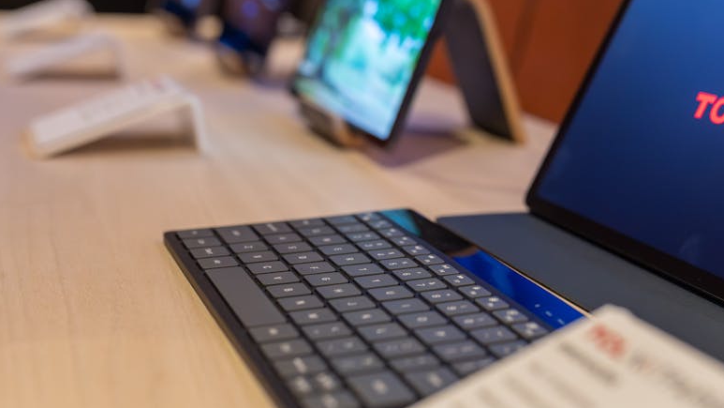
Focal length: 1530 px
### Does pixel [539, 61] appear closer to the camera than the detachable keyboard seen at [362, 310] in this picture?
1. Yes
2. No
2. No

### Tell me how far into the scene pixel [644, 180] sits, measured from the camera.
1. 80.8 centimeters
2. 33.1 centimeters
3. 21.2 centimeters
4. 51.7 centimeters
1. 80.8 centimeters

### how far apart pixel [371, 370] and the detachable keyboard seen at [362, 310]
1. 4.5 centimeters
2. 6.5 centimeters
2. 6.5 centimeters

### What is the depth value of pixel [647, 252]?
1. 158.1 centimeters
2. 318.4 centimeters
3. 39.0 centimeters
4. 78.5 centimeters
4. 78.5 centimeters

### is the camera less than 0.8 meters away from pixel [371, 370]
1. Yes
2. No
1. Yes

